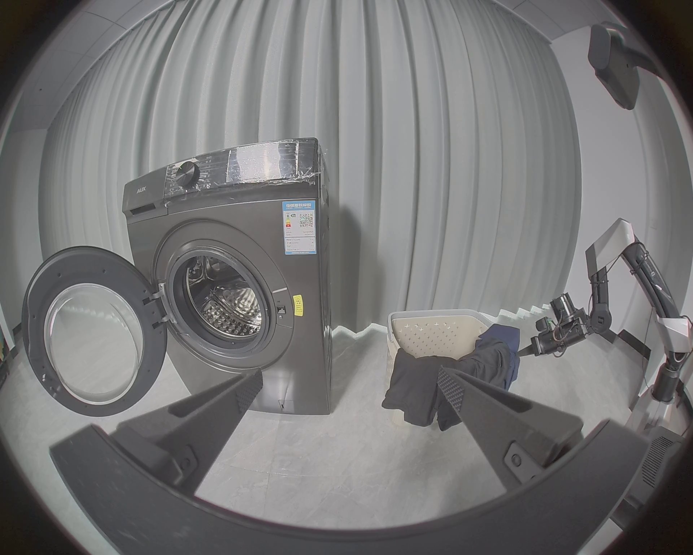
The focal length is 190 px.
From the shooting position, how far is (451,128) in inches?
29.95

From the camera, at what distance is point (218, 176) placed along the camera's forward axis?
1.050ft

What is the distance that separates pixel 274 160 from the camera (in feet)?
1.053

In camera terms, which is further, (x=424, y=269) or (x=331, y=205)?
(x=424, y=269)

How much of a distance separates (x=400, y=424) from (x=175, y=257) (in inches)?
34.43

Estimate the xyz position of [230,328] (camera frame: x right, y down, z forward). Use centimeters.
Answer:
(-39.9, 17.6, 57.9)

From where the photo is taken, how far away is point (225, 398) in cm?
6.3

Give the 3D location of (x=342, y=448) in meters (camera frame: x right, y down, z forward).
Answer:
(-0.009, 0.560, 0.483)

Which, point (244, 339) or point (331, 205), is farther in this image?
point (331, 205)

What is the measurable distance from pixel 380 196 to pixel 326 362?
0.815 meters

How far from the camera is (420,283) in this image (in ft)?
3.429

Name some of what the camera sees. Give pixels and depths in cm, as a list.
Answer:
- basket (434,334): 68.5 cm

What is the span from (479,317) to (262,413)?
0.909 metres

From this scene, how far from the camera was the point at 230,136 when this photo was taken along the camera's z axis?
698 mm

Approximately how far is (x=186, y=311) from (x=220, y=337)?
137 mm

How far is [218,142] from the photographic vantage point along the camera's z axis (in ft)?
2.367

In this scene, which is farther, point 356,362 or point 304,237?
point 356,362

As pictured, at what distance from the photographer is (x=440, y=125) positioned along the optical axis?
725 mm
